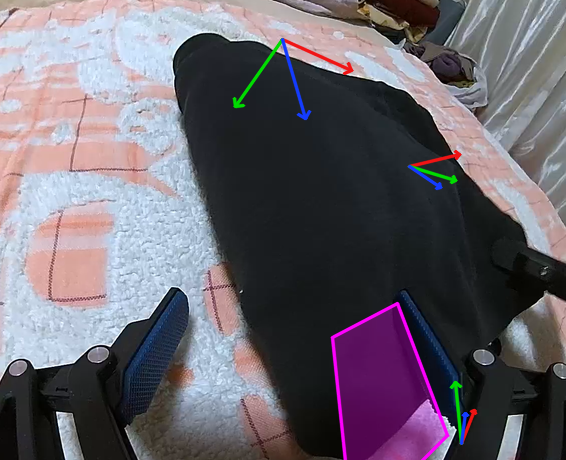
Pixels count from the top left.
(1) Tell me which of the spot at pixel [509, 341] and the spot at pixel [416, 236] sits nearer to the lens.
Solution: the spot at pixel [416, 236]
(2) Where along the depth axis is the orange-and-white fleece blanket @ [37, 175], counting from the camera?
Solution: 13.2 centimeters
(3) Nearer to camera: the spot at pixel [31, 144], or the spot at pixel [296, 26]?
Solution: the spot at pixel [31, 144]
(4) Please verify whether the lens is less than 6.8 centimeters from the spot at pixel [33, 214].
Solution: no
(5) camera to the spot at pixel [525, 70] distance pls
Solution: 99.9 centimeters
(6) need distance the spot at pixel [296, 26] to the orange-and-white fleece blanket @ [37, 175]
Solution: 48.3 centimeters
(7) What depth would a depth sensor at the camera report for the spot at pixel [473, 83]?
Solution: 120.1 centimeters
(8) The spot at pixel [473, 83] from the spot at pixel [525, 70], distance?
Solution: 31.1 centimeters
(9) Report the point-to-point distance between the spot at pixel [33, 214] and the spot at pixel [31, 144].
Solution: 5.7 centimeters
